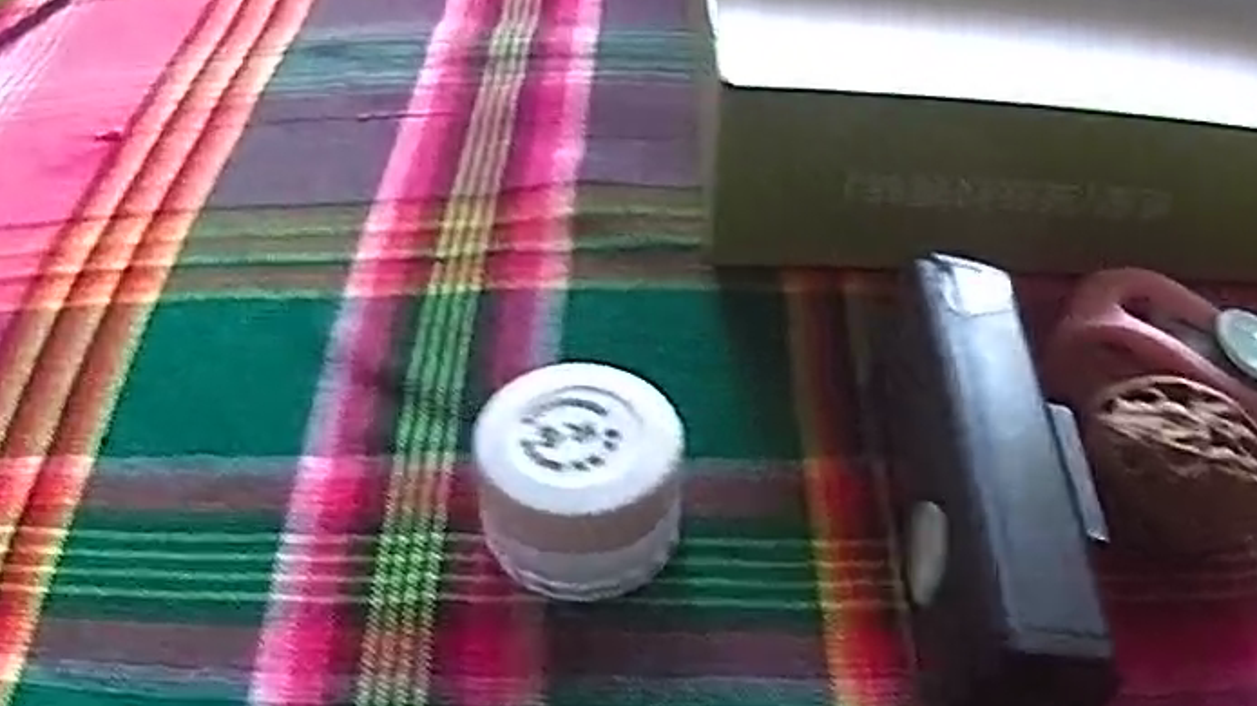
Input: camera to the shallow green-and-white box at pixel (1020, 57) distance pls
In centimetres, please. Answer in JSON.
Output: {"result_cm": 24.9}
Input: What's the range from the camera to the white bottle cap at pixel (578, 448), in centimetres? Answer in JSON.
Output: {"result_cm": 13.9}
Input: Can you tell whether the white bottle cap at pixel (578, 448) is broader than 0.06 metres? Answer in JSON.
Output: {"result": false}
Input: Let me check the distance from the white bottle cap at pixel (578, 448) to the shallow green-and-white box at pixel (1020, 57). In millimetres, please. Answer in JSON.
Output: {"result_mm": 167}
